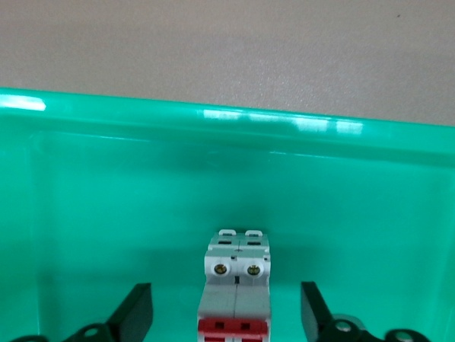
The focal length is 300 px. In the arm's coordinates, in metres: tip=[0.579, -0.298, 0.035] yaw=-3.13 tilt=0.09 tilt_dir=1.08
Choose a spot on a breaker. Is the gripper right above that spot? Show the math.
Breaker: pixel (233, 310)
Where the gripper would land: (225, 291)
Gap right in the picture ≈ 0.007 m
Gap up in the picture ≈ 0.005 m (measured in the arm's xy plane; from this camera angle, the point appears below the landing spot)
Picture right, in the arm's axes = (cos(yaw), sin(yaw)) = (cos(-3.13), sin(-3.13)) = (-1.000, -0.012)
Picture up, in the arm's axes = (-sin(yaw), cos(yaw)) = (0.012, -1.000)
Move = gap right * picture right + gap up * picture up = 0.007 * (-1.000, -0.012) + 0.005 * (0.012, -1.000) = (-0.007, -0.005) m
New position = tip + move = (0.579, -0.298) + (-0.007, -0.005) = (0.572, -0.303) m
Distance to move = sqrt((-0.007)^2 + (-0.005)^2) = 0.009 m
Lined up (within 0.02 m)? 0.009 < 0.02, so yes
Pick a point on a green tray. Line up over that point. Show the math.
Green tray: pixel (119, 186)
Where the gripper would land: (225, 291)
Gap right in the picture ≈ -0.073 m
Gap up in the picture ≈ 0.052 m
Picture right, in the arm's axes = (cos(yaw), sin(yaw)) = (cos(-3.13), sin(-3.13)) = (-1.000, -0.012)
Picture up, in the arm's axes = (-sin(yaw), cos(yaw)) = (0.012, -1.000)
Move = gap right * picture right + gap up * picture up = -0.073 * (-1.000, -0.012) + 0.052 * (0.012, -1.000) = (0.074, -0.051) m
New position = tip + move = (0.579, -0.298) + (0.074, -0.051) = (0.653, -0.349) m
Distance to move = sqrt(0.074^2 + (-0.051)^2) = 0.090 m
Lined up before moving (within 0.02 m)? 0.090 >= 0.02, so no
